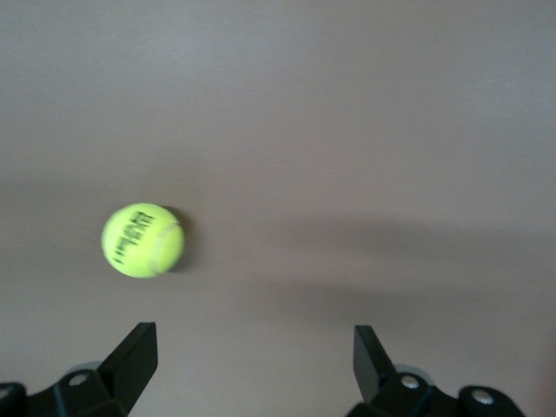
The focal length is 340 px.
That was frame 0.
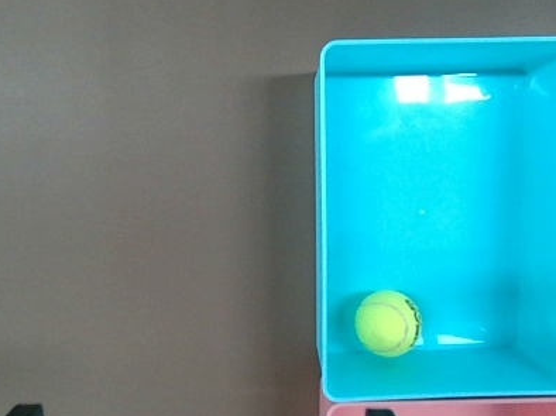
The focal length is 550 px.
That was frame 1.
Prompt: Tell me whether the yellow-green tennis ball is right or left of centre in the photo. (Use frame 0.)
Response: left

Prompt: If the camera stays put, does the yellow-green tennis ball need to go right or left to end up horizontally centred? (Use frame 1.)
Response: left

